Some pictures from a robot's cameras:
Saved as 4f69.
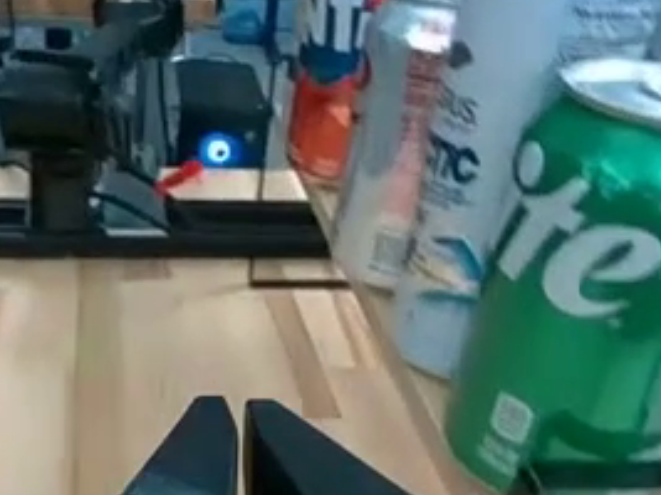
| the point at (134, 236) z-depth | 25 inches |
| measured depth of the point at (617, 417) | 9 inches |
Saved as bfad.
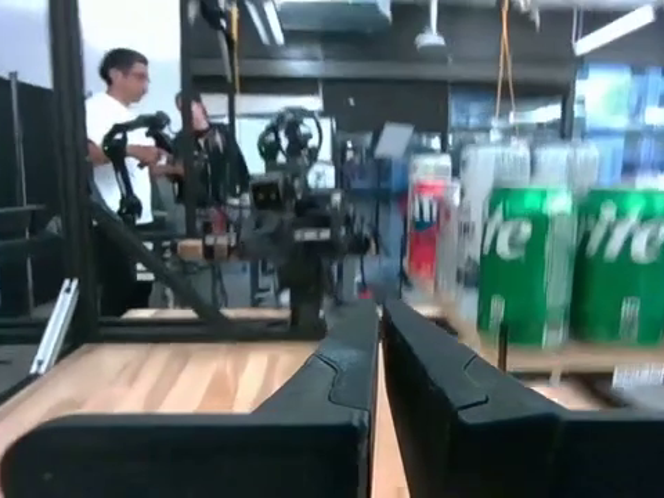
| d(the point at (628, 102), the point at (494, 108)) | 52 inches |
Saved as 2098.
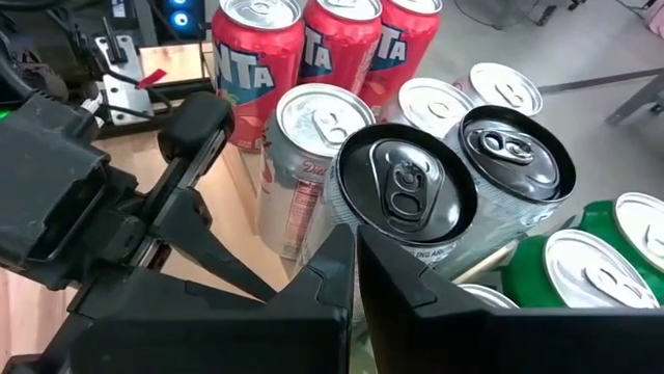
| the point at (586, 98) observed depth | 95 inches |
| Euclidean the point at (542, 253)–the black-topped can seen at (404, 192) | 4 inches |
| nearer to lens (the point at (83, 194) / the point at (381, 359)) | The point at (381, 359) |
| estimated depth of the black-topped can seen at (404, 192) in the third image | 5 inches |
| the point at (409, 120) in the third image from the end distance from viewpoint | 13 inches |
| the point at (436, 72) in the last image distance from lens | 88 inches |
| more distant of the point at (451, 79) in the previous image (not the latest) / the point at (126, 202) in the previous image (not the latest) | The point at (451, 79) in the previous image (not the latest) |
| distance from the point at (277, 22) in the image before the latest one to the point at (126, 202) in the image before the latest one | 119 inches |
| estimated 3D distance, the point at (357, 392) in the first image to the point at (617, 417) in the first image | 13 inches |
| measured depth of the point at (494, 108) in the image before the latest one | 170 inches |
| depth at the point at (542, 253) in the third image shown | 6 inches |
